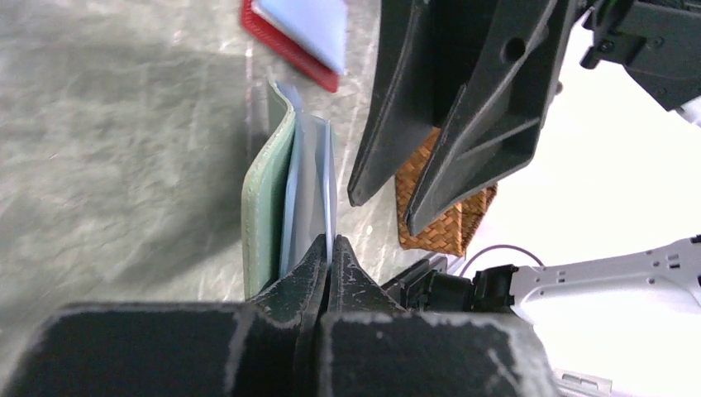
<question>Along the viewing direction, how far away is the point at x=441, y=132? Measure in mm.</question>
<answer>146mm</answer>
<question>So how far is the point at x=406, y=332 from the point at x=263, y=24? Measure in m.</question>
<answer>0.230m</answer>
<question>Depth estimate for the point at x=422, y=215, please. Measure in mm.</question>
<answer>150mm</answer>
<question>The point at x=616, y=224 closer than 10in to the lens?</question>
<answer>no</answer>
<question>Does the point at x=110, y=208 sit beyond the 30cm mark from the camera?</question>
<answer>no</answer>
